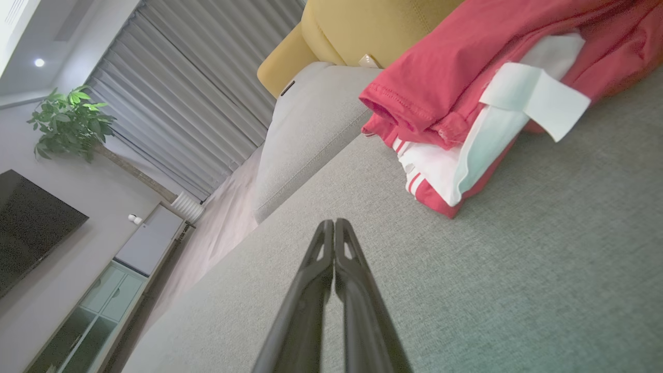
The camera is separated from pixel (535, 57) by 6.0 in.
As for pixel (378, 38) and pixel (442, 259), the farther away is pixel (378, 38).
Comparing pixel (190, 271) and pixel (137, 86), the more distant object is pixel (137, 86).
The straight-line distance between pixel (137, 86) and pixel (230, 299) is 160.6 in.
Pixel (442, 259) and pixel (104, 61) sit about 174.8 in from each other.
The distance between the lens and pixel (104, 61) is 118.6 in.
The camera depth at pixel (230, 299) is 12.9 in.
The vector from pixel (190, 271) to pixel (535, 57) has a length of 92.6 in.
